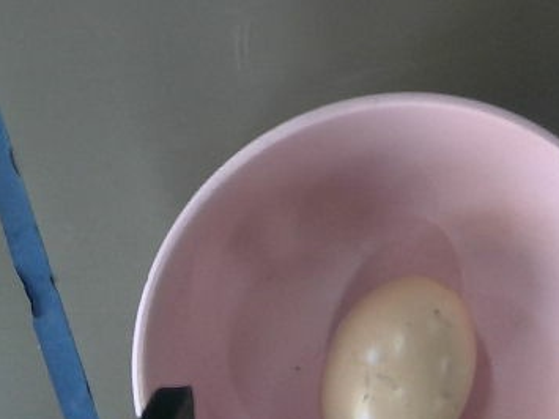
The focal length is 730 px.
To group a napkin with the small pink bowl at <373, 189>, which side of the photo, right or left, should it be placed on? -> right
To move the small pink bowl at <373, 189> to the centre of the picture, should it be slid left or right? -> left
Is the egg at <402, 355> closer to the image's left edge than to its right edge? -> no
